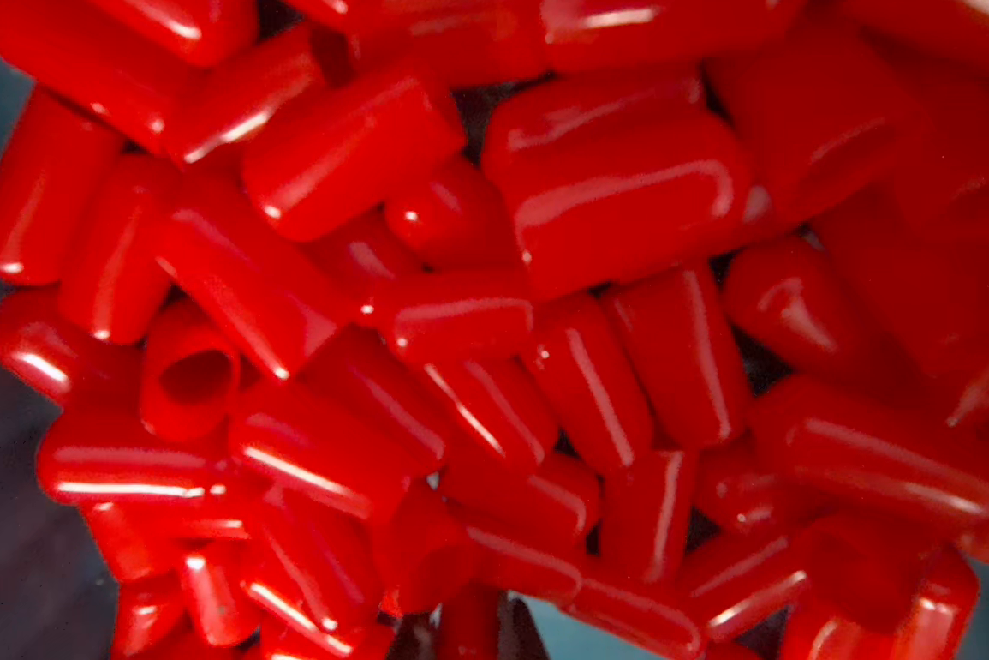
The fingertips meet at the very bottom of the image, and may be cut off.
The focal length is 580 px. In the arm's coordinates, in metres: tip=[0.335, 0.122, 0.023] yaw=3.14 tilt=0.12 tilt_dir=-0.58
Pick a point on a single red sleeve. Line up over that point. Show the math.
Single red sleeve: pixel (466, 655)
Where the gripper would land: (462, 639)
Gap right in the picture ≈ 0.001 m
Gap up in the picture ≈ 0.002 m
Picture right, in the arm's axes = (cos(yaw), sin(yaw)) = (cos(3.14), sin(3.14)) = (-1.000, 0.002)
Picture up, in the arm's axes = (-sin(yaw), cos(yaw)) = (-0.002, -1.000)
Move = gap right × picture right + gap up × picture up = 0.001 × (-1.000, 0.002) + 0.002 × (-0.002, -1.000) = (-0.001, -0.002) m
Goal = tip + move = (0.335, 0.122) + (-0.001, -0.002) = (0.334, 0.120) m
Distance to move = √((-0.001)² + (-0.002)²) = 0.002 m
Lined up already (within 0.02 m)? 0.002 < 0.02, so yes
